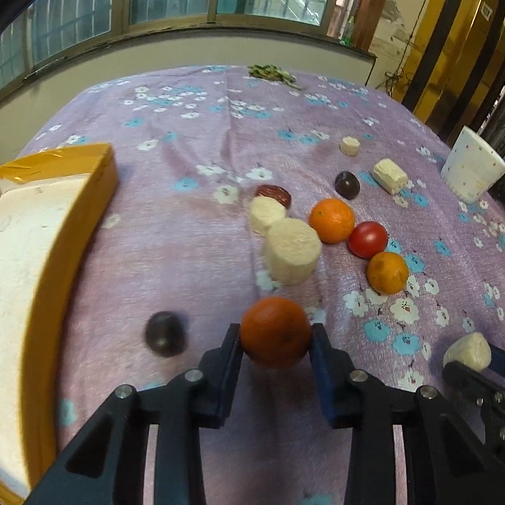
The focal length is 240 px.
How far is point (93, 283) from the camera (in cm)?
13.5
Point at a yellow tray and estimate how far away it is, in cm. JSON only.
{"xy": [84, 218], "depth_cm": 13.4}
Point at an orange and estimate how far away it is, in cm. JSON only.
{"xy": [275, 332], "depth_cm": 10.1}
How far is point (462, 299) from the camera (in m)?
0.182
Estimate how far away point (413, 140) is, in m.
0.365
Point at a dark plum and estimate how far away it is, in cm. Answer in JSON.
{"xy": [163, 333], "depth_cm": 11.4}
